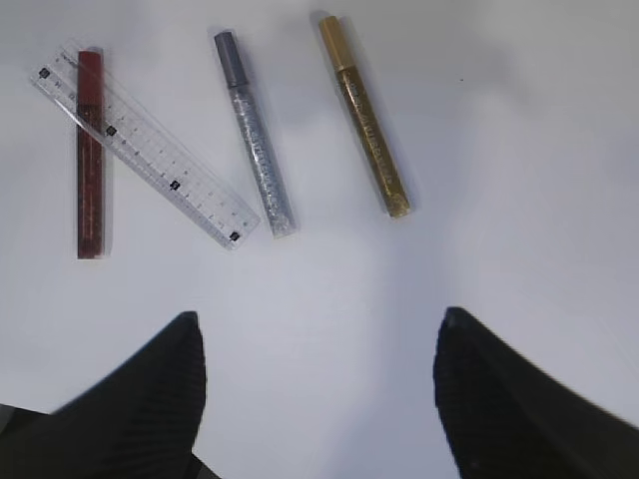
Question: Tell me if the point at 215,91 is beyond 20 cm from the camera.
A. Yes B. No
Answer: A

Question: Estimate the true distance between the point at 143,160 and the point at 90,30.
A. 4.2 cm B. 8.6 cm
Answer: B

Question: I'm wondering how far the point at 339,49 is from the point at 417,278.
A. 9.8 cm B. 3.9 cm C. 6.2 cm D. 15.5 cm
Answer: D

